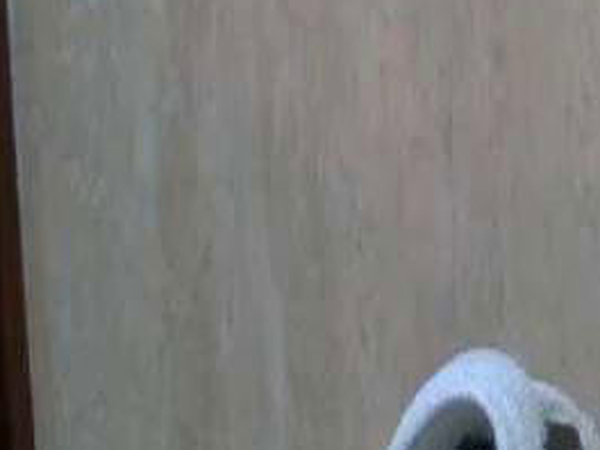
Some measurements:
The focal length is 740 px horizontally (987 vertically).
Not the pixel distance, the real one: how far is pixel <114, 57> from pixel <282, 332> in centimetres? Tell me briefly.
=> 12.9cm or so.
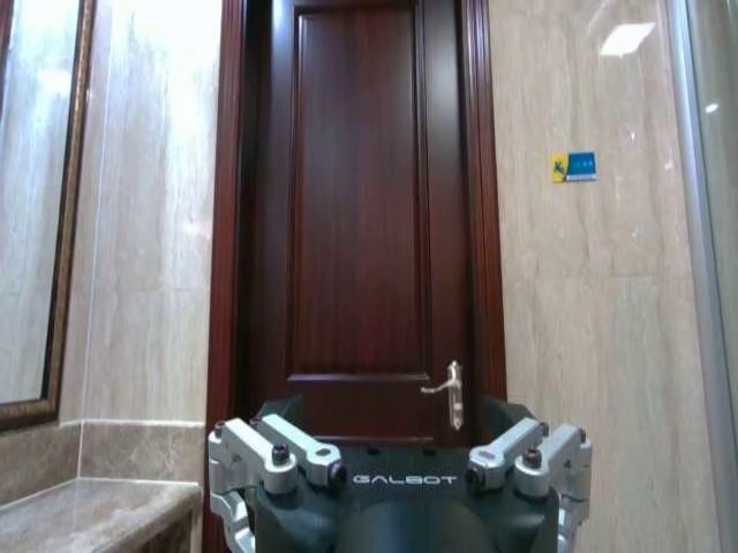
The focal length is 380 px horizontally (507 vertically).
Not the pixel distance, the real one: how far is pixel <340, 358> from pixel <452, 234> in centimetres? Tell me briefly.
=> 44.3cm or so.
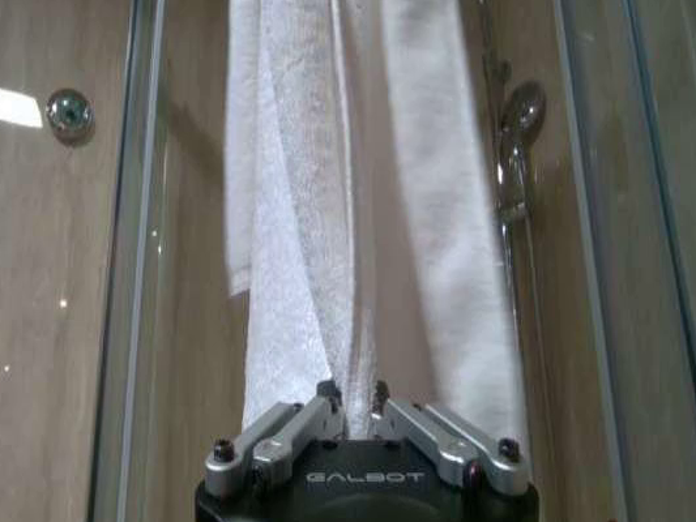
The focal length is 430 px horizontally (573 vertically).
Not the pixel distance, the real one: how far is pixel <512, 170> from pixel <166, 445> in centimetres? Tell me briefly.
=> 88.4cm or so.
